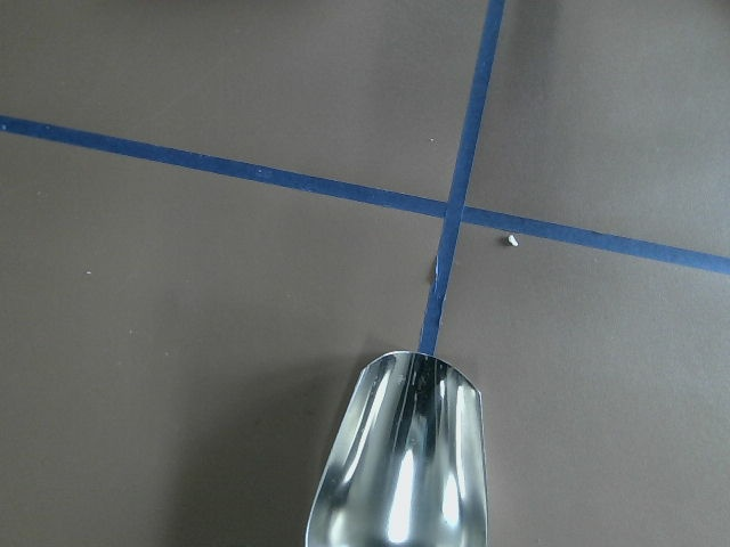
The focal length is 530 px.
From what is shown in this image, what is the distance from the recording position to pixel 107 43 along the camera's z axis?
33.2 cm

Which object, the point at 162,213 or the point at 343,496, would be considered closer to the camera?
the point at 343,496

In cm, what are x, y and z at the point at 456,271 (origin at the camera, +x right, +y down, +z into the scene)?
(5.5, 0.0, 32.3)

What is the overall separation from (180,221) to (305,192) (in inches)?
3.12

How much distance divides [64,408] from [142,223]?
12.3 centimetres

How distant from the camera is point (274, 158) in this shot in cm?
32.8

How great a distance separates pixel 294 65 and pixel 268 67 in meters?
0.016

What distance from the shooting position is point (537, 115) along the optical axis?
0.326 m

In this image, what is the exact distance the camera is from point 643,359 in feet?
1.049

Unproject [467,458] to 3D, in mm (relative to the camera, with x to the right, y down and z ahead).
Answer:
(57, 106, 299)

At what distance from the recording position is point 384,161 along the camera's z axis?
1.071 ft

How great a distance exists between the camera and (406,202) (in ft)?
1.067

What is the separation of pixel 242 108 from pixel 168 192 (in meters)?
0.069

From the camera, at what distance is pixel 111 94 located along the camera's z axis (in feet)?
1.084

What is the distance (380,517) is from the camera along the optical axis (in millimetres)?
286

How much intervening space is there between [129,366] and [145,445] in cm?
4.9

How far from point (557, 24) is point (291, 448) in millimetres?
309

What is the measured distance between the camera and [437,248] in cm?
32.4

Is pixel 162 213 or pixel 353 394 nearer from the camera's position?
pixel 353 394

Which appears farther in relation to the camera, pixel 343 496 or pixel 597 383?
pixel 597 383

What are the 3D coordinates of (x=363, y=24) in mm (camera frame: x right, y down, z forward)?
(-2, -155, 330)
